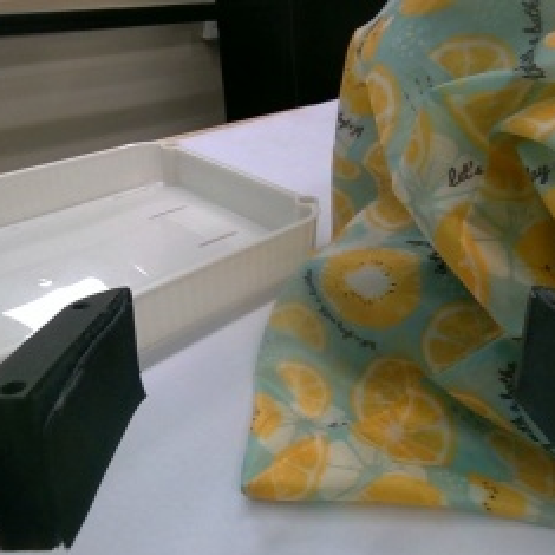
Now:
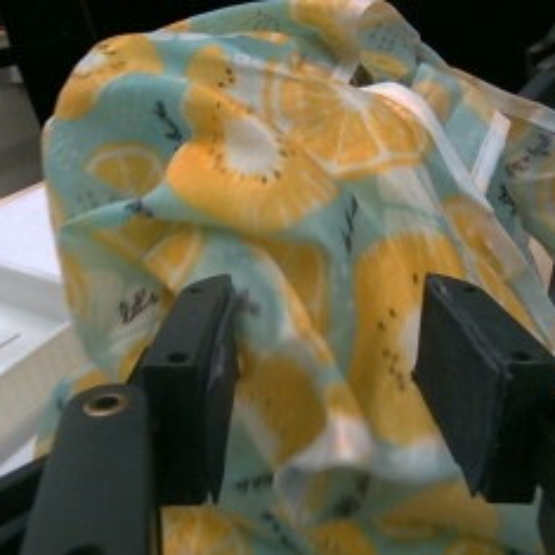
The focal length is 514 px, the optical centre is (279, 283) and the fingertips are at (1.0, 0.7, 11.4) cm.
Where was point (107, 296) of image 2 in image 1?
[442, 159]
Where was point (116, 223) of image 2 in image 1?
[498, 84]
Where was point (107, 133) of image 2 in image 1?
[460, 25]
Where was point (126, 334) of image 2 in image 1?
[450, 195]
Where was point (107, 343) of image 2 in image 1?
[432, 199]
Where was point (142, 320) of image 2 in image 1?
[466, 186]
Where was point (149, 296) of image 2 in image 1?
[476, 168]
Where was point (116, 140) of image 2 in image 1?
[468, 32]
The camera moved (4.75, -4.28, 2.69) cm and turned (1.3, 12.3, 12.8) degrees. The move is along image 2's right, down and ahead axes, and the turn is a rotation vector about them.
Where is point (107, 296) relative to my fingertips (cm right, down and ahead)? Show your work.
In image 1: (442, 159)
Lens distortion: small
With the camera's turn undone = (442, 159) rotated by (-1.3, -12.3, -12.8) degrees = (299, 156)
Parallax in x = 299 - 107 = 192 px
Pixels from centre = 299 - 279 = 20 px
Depth = (focal length * move right - pixels from centre * move ahead) / parallax = (514 * 4.75 - 20 * 2.69) / 192 = (2441.5 - 53.8) / 192 = 2387.7 / 192 = 12.4 cm
Right of the camera = (x - centre x) * depth / focal length = (107 - 279) * 12.4 / 514 = -4.1 cm
Down from the camera = (y - centre y) * depth / focal length = (296 - 283) * 12.4 / 514 = 0.3 cm
Offset = (right, down, depth) - fingertips = (-4.1, 0.3, 12.4) - (1.0, 0.7, 11.4) = (-5.1, -0.4, 1.0) cm
If I closed now, would that point be between the fingertips? no
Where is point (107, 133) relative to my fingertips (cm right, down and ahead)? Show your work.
In image 1: (460, 25)
Lens distortion: small
With the camera's turn undone = (460, 25) rotated by (-1.3, -12.3, -12.8) degrees = (286, 29)
Parallax in x = 286 - 107 = 179 px
Pixels from centre = 286 - 279 = 7 px
Depth = (focal length * move right - pixels from centre * move ahead) / parallax = (514 * 4.75 - 7 * 2.69) / 179 = (2441.5 - 18.83) / 179 = 2422.67 / 179 = 13.5 cm
Right of the camera = (x - centre x) * depth / focal length = (107 - 279) * 13.5 / 514 = -4.5 cm
Down from the camera = (y - centre y) * depth / focal length = (133 - 283) * 13.5 / 514 = -3.9 cm
Offset = (right, down, depth) - fingertips = (-4.5, -3.9, 13.5) - (1.0, 0.7, 11.4) = (-5.5, -4.6, 2.1) cm
If I closed now, would that point be between the fingertips? no
